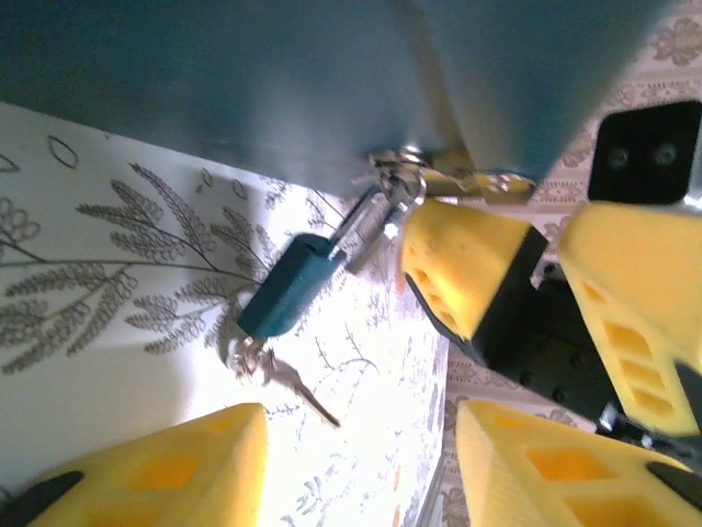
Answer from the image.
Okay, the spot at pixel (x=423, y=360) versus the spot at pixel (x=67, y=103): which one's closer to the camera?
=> spot at pixel (x=67, y=103)
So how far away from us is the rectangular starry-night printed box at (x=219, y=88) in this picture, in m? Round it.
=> 0.06
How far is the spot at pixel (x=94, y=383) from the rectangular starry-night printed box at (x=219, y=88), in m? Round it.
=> 0.05
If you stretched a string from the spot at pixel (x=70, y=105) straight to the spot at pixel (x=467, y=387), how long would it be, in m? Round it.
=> 0.65
